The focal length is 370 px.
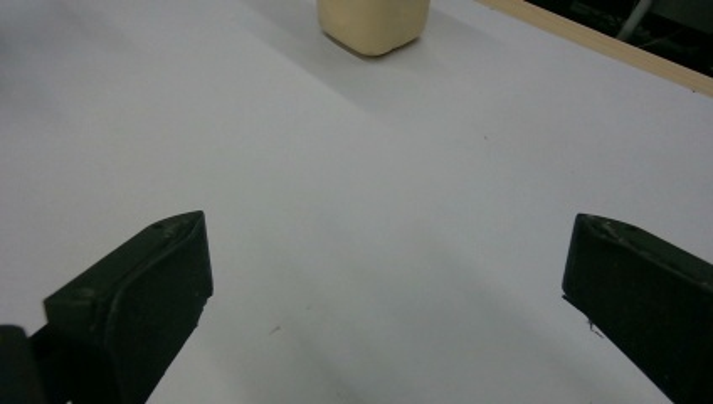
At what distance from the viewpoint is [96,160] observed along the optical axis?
23.8 centimetres

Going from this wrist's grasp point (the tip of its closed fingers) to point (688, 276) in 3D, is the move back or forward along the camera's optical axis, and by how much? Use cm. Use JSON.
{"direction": "back", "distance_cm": 5.0}

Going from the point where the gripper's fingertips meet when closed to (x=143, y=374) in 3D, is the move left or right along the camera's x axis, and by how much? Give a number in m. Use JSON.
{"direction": "left", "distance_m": 0.044}

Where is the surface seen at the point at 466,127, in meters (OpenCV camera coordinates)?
(0.084, -0.056, 0.276)

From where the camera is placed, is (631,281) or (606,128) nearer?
(631,281)

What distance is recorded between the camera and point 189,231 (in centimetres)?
7.6

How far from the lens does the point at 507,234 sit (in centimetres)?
21.8

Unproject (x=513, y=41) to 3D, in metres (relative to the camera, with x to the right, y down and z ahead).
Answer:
(0.154, -0.156, 0.355)

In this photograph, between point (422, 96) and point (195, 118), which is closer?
point (195, 118)

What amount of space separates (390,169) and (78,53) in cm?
28.9

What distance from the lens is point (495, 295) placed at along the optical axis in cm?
19.5

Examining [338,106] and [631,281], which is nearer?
[631,281]

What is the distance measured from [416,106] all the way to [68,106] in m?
0.262

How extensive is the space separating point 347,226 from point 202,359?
10.1 centimetres

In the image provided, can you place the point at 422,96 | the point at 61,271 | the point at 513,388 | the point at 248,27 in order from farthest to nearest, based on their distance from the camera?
1. the point at 248,27
2. the point at 422,96
3. the point at 61,271
4. the point at 513,388

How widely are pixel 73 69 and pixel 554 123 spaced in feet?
1.272

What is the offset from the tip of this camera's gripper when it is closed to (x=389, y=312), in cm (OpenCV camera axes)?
(0.8, 5.0, 7.5)

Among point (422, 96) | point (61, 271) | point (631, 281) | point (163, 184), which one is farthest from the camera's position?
point (422, 96)

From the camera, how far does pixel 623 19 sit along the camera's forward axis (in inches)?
61.28

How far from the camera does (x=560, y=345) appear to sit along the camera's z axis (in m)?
0.180

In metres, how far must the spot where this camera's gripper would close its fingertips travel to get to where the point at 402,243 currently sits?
0.103

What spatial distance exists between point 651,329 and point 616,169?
232 mm

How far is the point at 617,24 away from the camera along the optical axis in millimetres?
1567

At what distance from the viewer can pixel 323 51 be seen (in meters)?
0.329

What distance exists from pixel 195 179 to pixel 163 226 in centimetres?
16.9

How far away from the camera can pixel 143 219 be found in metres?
0.213

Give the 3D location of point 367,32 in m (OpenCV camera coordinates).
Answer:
(0.009, -0.138, 0.299)
